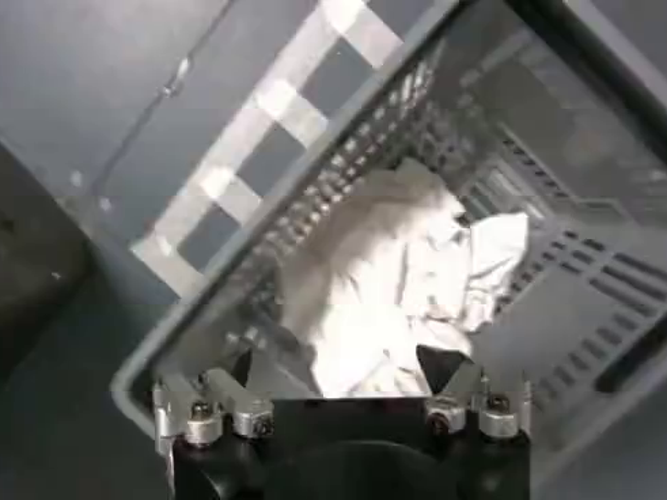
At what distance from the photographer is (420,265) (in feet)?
1.508

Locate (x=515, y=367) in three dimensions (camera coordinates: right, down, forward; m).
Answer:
(0.176, 0.114, 0.438)

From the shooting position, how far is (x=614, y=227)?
0.449 meters

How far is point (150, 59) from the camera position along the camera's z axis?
19.75 inches

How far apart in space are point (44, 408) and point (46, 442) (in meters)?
0.054

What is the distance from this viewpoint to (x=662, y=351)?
334mm

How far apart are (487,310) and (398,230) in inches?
5.39

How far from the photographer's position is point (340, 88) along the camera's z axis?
1.634ft

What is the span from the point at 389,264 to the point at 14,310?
1.230 feet

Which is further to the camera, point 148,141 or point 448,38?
point 148,141

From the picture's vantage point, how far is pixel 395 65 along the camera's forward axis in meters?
0.281

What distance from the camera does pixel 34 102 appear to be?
20.37 inches

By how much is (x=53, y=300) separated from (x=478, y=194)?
1.644ft

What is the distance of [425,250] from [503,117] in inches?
5.81

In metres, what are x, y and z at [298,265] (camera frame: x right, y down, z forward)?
(-0.039, 0.017, 0.488)

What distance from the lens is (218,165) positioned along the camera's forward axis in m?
0.522

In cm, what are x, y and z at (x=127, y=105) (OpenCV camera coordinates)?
(-24.0, -16.8, 51.3)

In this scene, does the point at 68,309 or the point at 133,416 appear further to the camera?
the point at 68,309

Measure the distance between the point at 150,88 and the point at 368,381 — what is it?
41.2cm

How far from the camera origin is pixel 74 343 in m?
0.580

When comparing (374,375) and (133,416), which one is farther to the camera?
(374,375)
